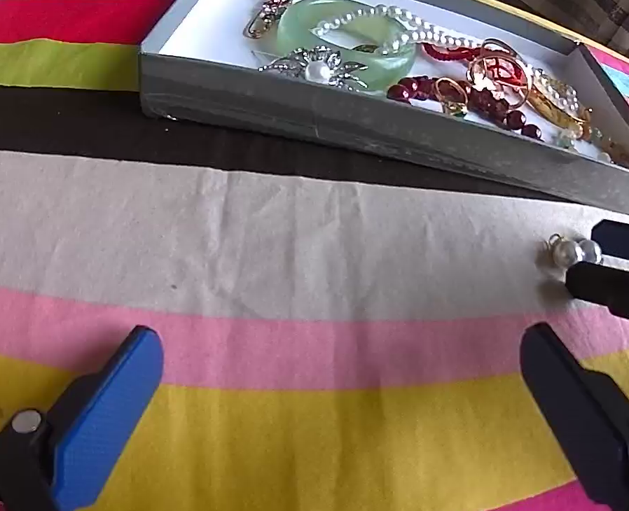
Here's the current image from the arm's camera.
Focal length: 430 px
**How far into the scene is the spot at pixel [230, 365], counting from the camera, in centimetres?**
approximately 12.4 cm

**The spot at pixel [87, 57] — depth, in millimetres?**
approximately 188 mm

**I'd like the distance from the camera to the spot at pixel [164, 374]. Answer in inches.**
approximately 4.6 in

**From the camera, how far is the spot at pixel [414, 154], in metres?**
approximately 0.178 m

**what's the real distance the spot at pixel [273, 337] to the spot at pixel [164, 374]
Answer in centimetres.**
approximately 3.6 cm

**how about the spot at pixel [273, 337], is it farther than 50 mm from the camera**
yep

